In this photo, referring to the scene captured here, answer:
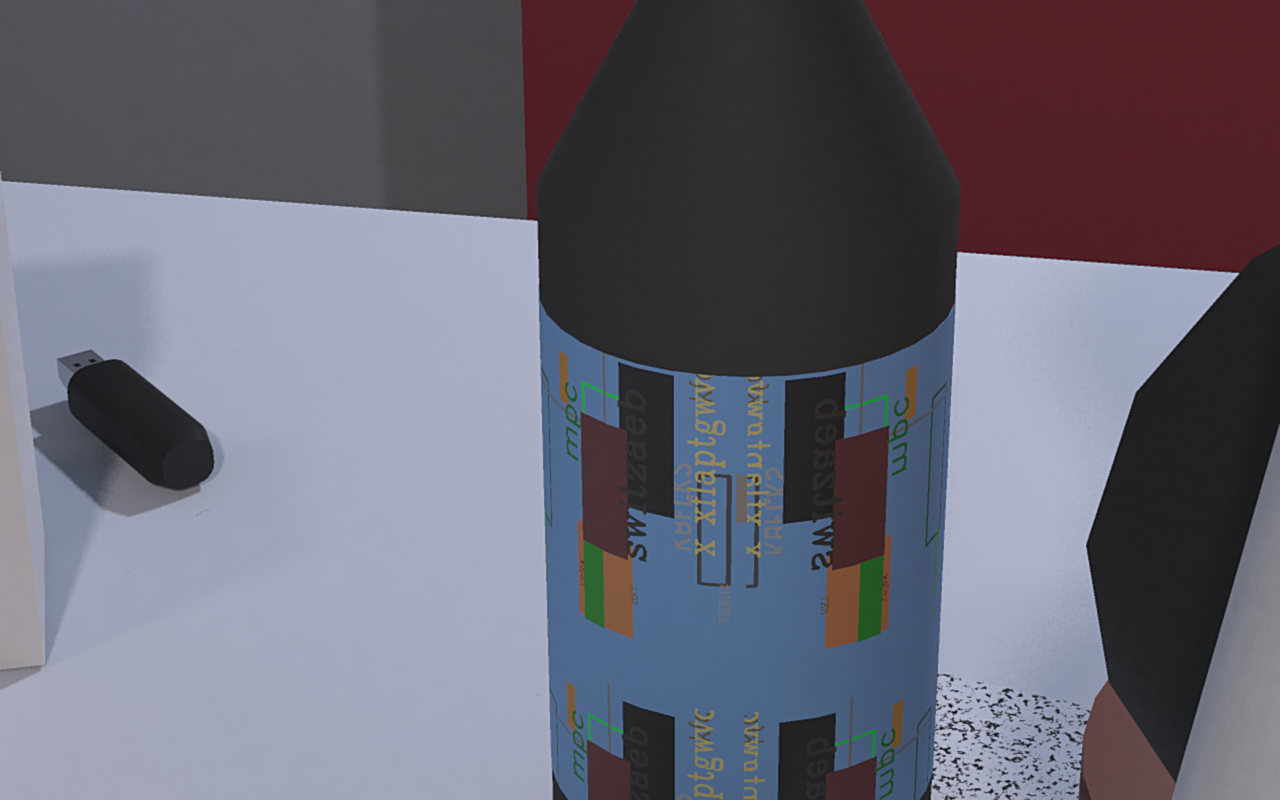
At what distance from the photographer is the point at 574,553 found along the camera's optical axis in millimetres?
392

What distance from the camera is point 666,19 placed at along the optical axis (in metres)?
0.363

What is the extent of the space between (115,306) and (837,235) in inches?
11.75

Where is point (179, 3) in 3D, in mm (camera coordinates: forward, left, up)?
(2503, 427, 368)

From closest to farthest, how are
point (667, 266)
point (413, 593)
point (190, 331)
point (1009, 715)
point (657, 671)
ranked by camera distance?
point (667, 266)
point (657, 671)
point (1009, 715)
point (413, 593)
point (190, 331)

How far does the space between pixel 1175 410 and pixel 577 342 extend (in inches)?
7.11

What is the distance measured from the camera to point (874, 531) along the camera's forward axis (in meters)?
0.381

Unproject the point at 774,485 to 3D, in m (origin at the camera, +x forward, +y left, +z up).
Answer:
(0.372, -0.019, -0.012)

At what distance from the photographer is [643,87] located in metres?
0.364

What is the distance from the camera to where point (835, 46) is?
36.2cm

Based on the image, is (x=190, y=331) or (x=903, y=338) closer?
(x=903, y=338)

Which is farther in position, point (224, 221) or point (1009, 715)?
point (224, 221)

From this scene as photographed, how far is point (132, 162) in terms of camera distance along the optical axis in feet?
8.486

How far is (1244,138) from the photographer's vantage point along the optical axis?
2011 millimetres

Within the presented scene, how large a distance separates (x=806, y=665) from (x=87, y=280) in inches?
11.72

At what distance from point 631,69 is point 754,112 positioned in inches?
0.77

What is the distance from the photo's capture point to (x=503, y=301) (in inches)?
24.40

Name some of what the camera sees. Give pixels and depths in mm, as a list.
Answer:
- plug [136, 420]: 539 mm
